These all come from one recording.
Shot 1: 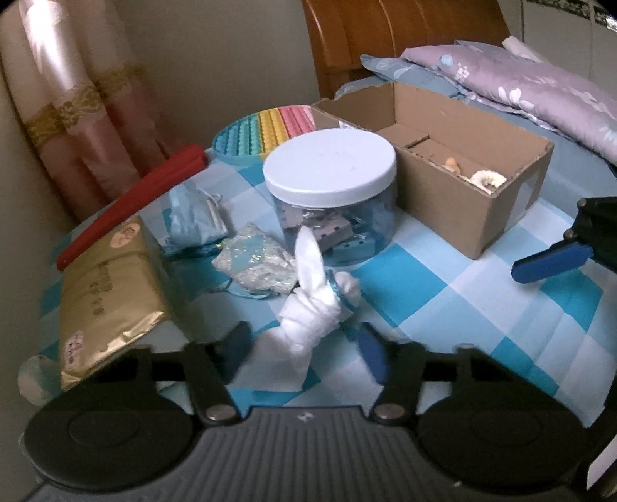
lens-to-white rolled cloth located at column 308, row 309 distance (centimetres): 15
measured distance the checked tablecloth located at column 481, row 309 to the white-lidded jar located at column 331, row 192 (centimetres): 13
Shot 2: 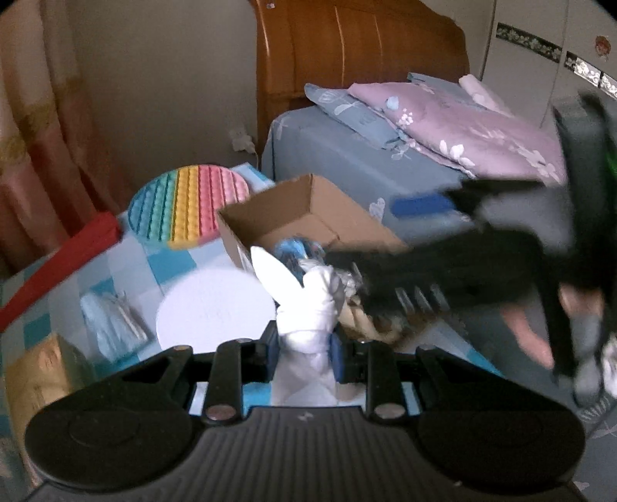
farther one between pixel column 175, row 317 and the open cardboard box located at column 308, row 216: open cardboard box located at column 308, row 216
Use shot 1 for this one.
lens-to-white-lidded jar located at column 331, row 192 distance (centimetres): 17
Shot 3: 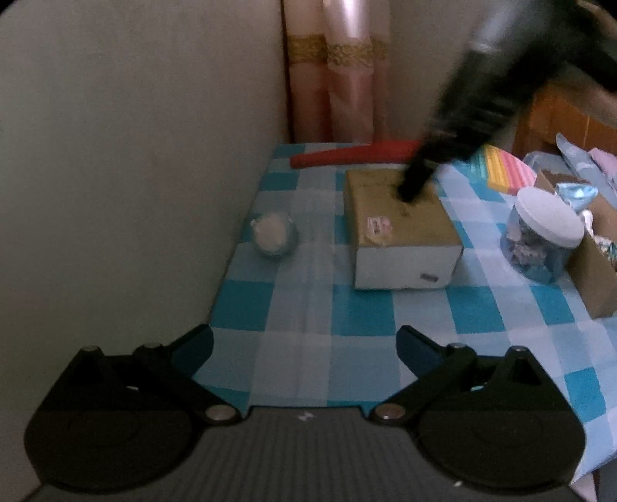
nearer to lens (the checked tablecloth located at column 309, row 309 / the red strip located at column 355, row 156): checked tablecloth
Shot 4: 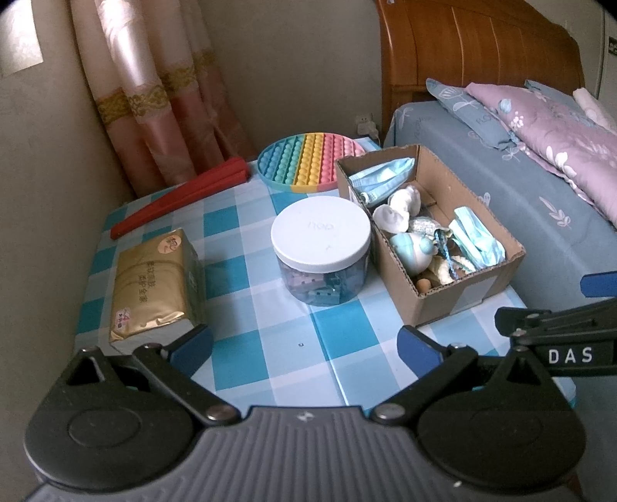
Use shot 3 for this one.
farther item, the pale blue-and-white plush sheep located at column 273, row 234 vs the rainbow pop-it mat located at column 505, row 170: rainbow pop-it mat
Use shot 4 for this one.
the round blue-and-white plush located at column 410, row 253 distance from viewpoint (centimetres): 27
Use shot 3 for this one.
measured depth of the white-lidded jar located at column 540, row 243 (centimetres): 22
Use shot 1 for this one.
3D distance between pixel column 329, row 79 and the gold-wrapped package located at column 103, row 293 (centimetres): 108
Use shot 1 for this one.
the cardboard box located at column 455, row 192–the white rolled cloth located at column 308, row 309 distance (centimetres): 13
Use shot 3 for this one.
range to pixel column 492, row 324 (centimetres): 22
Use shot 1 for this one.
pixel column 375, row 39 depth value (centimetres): 90
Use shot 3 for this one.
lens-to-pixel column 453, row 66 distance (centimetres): 85
